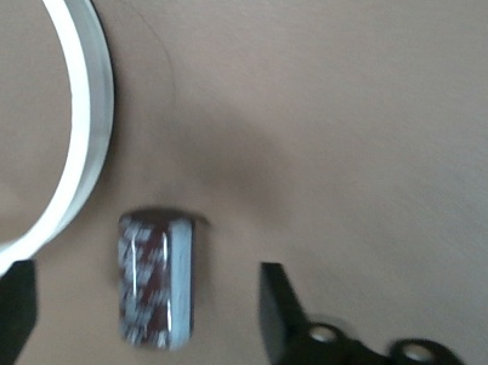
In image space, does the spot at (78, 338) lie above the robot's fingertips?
No.
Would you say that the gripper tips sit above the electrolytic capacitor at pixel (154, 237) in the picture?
No.
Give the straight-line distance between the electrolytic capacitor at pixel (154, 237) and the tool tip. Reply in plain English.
Straight-line range from the fingertips to the electrolytic capacitor at pixel (154, 237): 2 centimetres.
